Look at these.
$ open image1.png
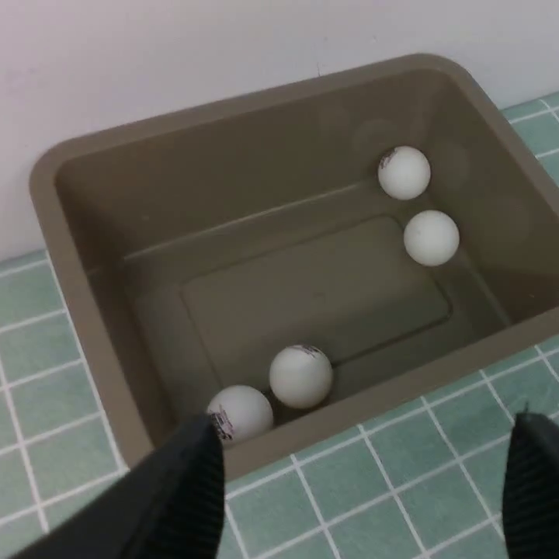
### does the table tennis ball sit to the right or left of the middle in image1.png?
right

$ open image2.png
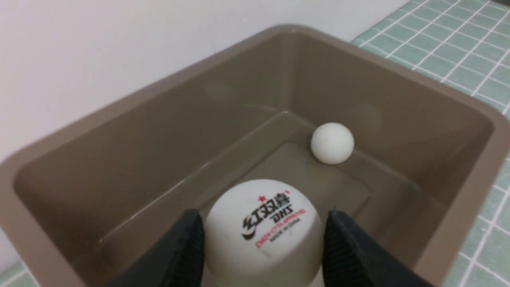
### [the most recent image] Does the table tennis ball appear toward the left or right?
right

